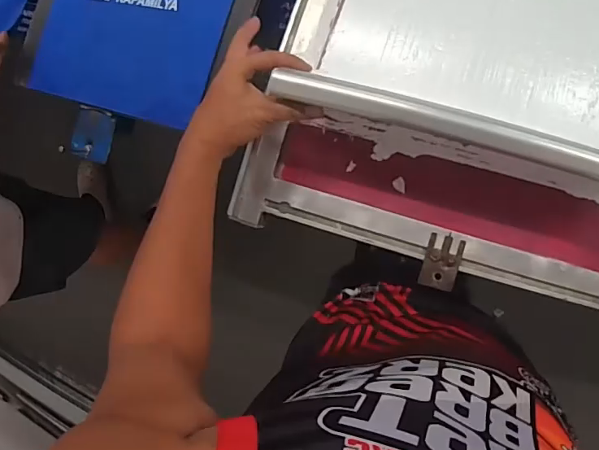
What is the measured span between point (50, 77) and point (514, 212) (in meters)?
0.685

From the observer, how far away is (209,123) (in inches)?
17.41

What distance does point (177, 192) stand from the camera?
437 millimetres

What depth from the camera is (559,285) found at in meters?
0.481

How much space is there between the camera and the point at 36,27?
69.8 centimetres

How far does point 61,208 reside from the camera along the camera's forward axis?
1.193 meters

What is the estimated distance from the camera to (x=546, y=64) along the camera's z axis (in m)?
0.504

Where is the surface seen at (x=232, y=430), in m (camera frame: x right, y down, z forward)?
(-0.033, 0.097, 0.221)

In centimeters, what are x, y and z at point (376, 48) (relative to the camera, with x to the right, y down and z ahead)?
(8.8, -20.5, 55.3)

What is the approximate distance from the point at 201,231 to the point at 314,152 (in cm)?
18.3

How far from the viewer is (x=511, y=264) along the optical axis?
49.3 cm

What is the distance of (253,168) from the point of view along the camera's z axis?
557 millimetres

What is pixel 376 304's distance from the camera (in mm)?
606

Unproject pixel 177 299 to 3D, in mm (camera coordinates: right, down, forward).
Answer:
(-100, 62, 399)
